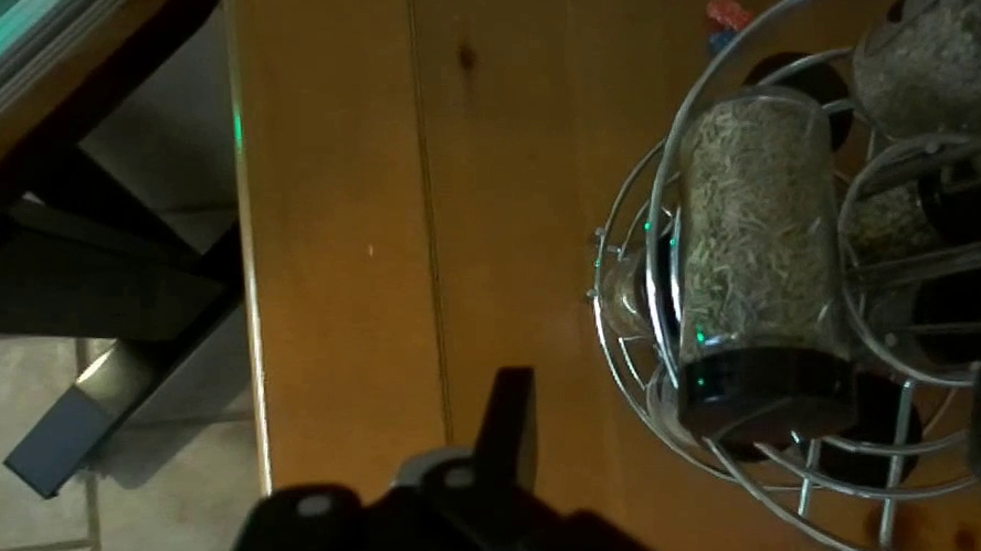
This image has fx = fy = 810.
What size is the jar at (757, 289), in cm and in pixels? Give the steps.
Physical size ≈ 9.5 cm
Edges: (744, 89), (767, 442)
Apparent size = √((767 - 744)² + (442 - 89)²) = 354 px
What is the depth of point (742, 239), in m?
0.204
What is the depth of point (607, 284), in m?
0.363
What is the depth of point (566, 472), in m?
0.387
